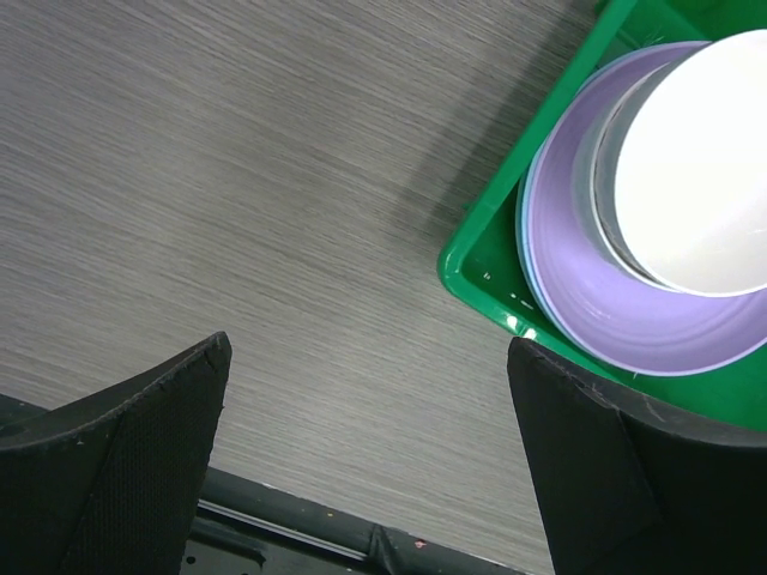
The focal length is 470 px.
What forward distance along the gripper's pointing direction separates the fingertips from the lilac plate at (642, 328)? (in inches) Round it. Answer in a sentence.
Looking down the gripper's axis, the fingertips are behind the lilac plate at (642, 328) by 3 inches.
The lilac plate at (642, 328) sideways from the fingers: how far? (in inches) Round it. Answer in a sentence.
Measured sideways from the fingers, the position of the lilac plate at (642, 328) is 7 inches right.
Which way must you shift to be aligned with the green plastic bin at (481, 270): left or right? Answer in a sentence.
With respect to the fingers, the green plastic bin is located on the right.
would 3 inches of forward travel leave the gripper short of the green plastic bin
Yes.
